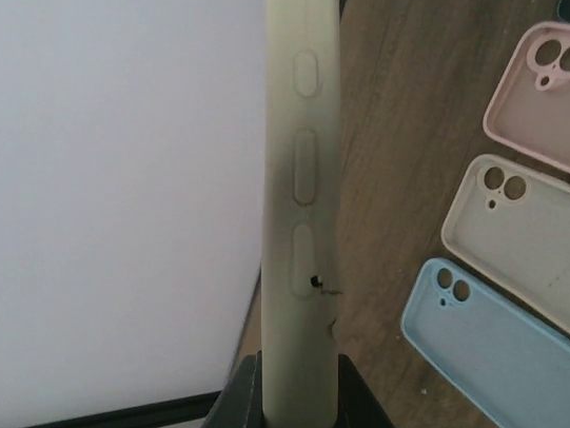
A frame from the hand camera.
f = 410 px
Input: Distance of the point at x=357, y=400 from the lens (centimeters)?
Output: approximately 6.6 centimetres
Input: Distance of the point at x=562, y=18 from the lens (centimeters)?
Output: approximately 24.7 centimetres
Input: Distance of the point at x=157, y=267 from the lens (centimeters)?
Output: approximately 55.0 centimetres
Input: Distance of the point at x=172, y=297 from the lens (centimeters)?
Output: approximately 58.5 centimetres
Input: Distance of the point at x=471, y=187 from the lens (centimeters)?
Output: approximately 30.1 centimetres
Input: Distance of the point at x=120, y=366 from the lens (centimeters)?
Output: approximately 60.3 centimetres
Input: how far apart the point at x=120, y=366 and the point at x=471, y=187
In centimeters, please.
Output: approximately 54.4 centimetres
